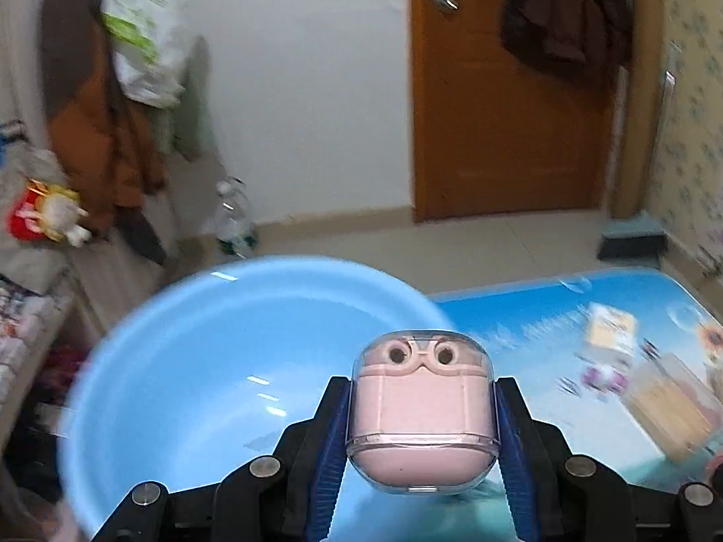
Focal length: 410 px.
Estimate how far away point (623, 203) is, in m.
1.629
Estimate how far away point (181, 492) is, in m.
0.070
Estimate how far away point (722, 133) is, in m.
1.077
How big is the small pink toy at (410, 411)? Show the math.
Actual span: about 3.8 cm
Endpoints: (350, 411), (494, 411)
Apparent span = 494 - 350 = 144 px
